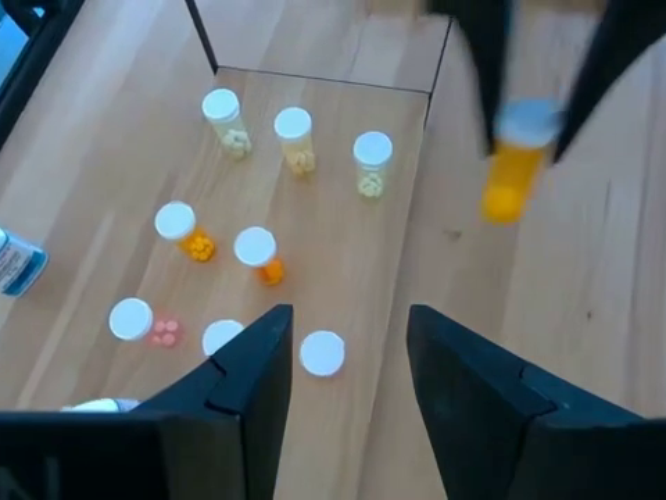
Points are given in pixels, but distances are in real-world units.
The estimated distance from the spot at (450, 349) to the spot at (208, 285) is 0.295 metres.
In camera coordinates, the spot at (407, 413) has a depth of 0.353 metres.
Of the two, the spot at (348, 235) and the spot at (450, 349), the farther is the spot at (348, 235).
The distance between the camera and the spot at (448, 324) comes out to 0.094 metres.
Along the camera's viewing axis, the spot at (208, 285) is 0.350 metres out.
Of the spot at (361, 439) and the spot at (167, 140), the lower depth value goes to the spot at (361, 439).
